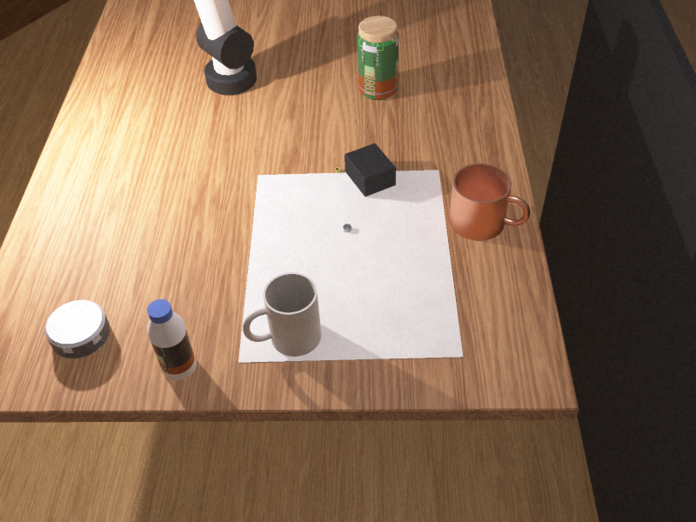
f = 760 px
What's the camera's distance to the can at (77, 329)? 1.07 metres
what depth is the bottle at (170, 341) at 0.99 metres
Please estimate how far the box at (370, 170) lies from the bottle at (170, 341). 0.46 metres
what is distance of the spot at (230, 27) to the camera 1.40 metres
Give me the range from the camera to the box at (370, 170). 1.26 metres
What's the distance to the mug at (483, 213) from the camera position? 1.16 metres
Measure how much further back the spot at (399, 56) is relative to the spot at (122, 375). 0.50 metres
